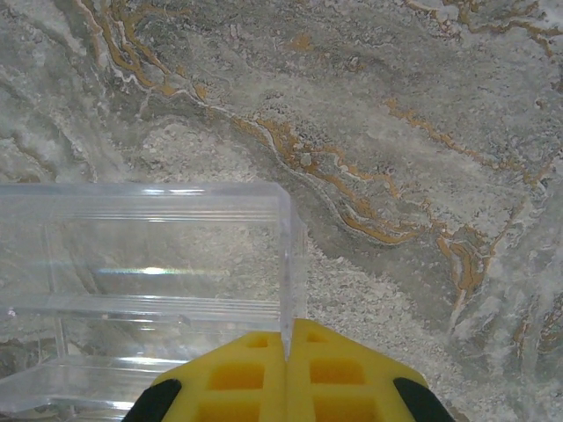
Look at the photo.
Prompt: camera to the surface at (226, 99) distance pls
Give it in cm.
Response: Roughly 15.1cm

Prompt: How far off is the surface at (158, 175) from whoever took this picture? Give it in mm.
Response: Roughly 157mm

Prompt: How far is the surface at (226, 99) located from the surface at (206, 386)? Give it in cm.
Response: Roughly 11.9cm

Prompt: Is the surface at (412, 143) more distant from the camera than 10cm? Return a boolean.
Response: True

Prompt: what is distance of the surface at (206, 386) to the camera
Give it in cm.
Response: Roughly 6.5cm

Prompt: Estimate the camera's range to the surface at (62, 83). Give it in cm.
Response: Roughly 15.4cm

